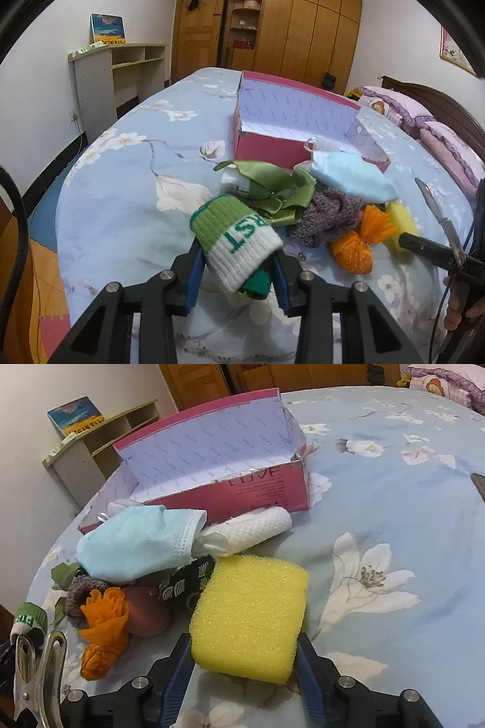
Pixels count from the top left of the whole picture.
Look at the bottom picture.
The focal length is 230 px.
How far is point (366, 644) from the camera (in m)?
0.112
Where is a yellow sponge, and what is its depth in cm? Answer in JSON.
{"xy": [249, 612], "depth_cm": 11.8}
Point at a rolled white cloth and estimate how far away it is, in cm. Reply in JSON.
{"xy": [249, 530], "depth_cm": 15.0}
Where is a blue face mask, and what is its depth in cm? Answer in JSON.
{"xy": [137, 545], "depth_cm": 13.7}
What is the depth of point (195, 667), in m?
0.141
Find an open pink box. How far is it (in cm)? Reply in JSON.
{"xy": [267, 493], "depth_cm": 19.1}
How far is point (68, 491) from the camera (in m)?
1.169
